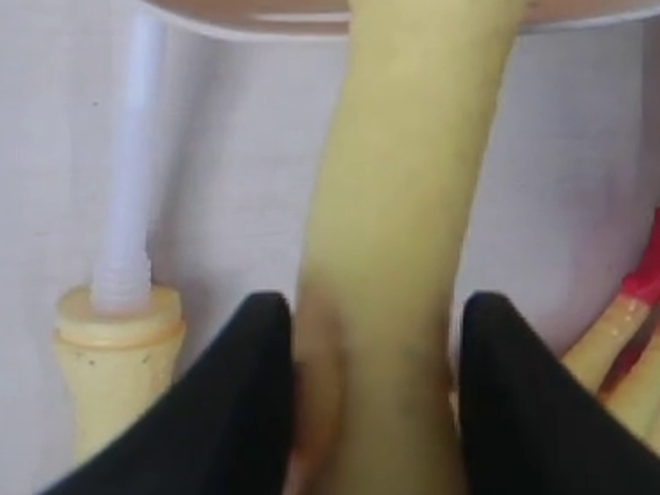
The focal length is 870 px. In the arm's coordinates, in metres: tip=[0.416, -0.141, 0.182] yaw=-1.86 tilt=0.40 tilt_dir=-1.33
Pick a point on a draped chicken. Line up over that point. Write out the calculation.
Draped chicken: at (417, 91)
Spot straight below the gripper: (381, 354)
Offset right in the picture ≈ 0.006 m
Offset up in the picture ≈ 0.036 m
Picture right, in the arm's axes = (cos(yaw), sin(yaw)) = (cos(-1.86), sin(-1.86)) = (-0.285, -0.958)
Picture up, in the arm's axes = (-sin(yaw), cos(yaw)) = (0.958, -0.285)
Move = offset right × picture right + offset up × picture up = 0.006 × (-0.285, -0.958) + 0.036 × (0.958, -0.285) = (0.033, -0.016) m
Goal = tip + move = (0.416, -0.141) + (0.033, -0.016) = (0.449, -0.157) m
Distance to move = √(0.033² + (-0.016)²) = 0.037 m
Lined up before the move (within 0.02 m)? 0.037 ≥ 0.02, so no
